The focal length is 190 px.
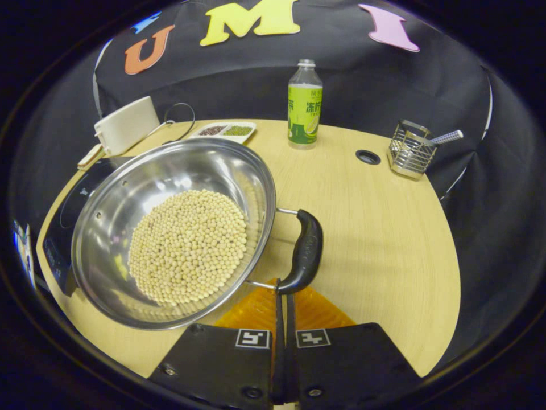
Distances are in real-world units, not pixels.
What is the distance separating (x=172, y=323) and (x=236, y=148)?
0.712 ft

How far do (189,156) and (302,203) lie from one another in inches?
7.21

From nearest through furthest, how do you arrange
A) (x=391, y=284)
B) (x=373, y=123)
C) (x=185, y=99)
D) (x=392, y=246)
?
(x=391, y=284), (x=392, y=246), (x=373, y=123), (x=185, y=99)

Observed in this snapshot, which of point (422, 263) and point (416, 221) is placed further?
point (416, 221)

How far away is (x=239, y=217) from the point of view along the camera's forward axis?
0.212 m

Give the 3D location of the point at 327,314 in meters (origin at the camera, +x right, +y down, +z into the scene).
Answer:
(0.031, 0.073, 0.087)

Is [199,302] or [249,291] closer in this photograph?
[199,302]

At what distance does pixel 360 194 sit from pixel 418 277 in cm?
16.2

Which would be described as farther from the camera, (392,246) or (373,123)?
(373,123)

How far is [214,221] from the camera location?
0.213m

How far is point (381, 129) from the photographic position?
49.8 centimetres

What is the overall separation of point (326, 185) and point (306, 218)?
0.155 meters

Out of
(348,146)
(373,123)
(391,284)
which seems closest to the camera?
(391,284)

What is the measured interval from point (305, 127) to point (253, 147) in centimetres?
12.1

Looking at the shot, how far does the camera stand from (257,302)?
10.5 centimetres

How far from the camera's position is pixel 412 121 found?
42.1 cm

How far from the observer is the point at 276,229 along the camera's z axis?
0.220 meters

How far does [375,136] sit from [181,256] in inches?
21.39

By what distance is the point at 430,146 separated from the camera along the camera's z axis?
222 mm

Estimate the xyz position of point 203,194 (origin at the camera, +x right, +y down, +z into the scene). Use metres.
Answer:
(-0.098, -0.017, 0.243)

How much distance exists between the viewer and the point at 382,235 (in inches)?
7.87

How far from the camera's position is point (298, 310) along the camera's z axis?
0.310 ft

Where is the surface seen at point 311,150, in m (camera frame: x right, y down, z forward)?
(0.078, -0.127, 0.354)
